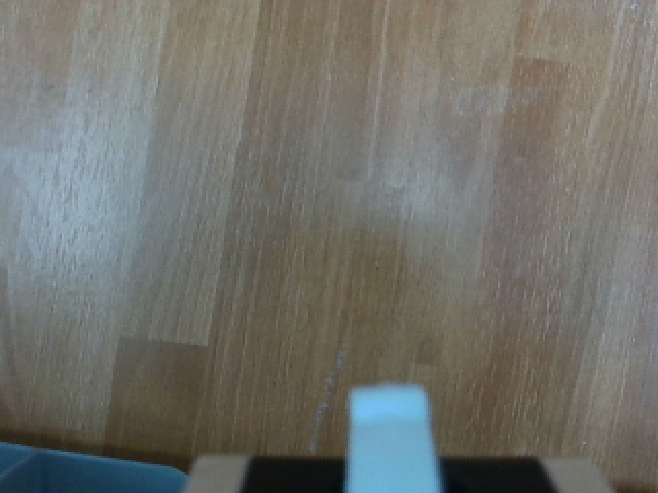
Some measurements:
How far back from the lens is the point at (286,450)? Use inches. 7.8
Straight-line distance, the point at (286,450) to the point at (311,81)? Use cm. 11.6
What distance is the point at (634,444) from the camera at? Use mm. 201
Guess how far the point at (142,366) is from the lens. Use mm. 197
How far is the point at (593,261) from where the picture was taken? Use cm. 20.0
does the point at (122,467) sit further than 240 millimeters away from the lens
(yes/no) No
